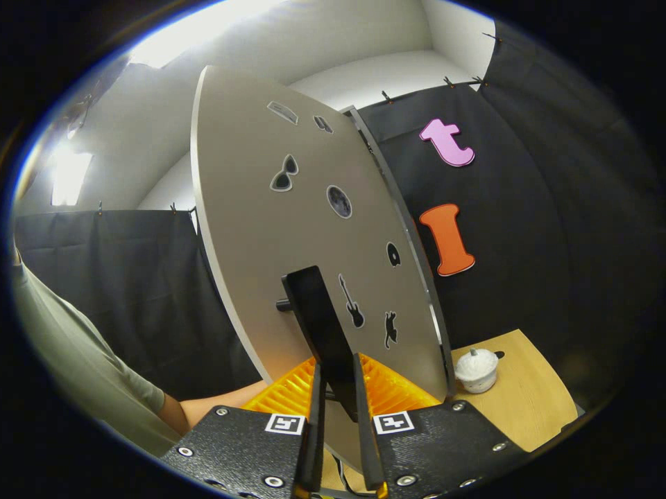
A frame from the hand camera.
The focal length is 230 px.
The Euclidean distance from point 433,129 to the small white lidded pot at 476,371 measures 750 mm.
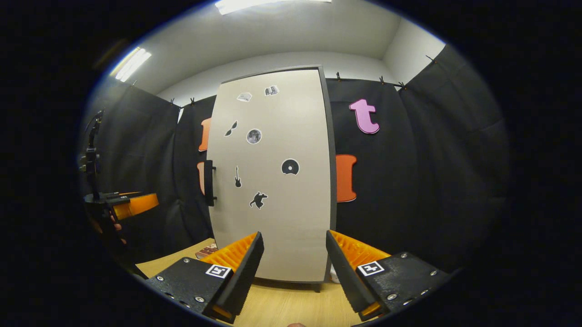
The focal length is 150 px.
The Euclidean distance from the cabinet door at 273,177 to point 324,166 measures 127 mm.
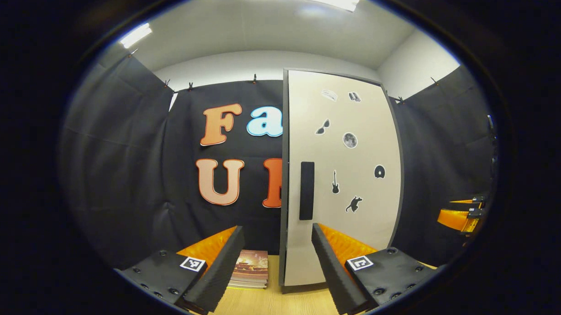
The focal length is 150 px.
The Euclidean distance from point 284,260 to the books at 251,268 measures 237 mm.
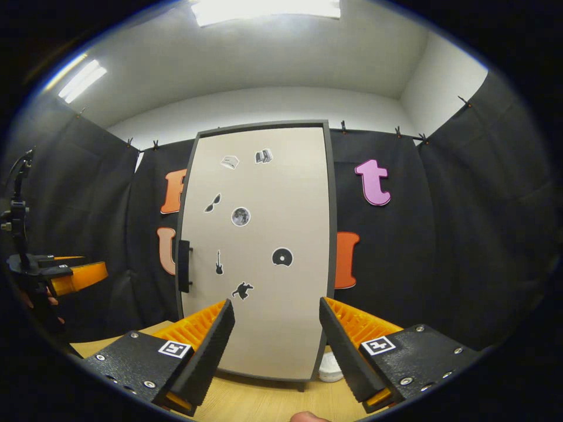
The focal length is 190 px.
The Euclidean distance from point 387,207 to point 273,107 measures 1431 mm.
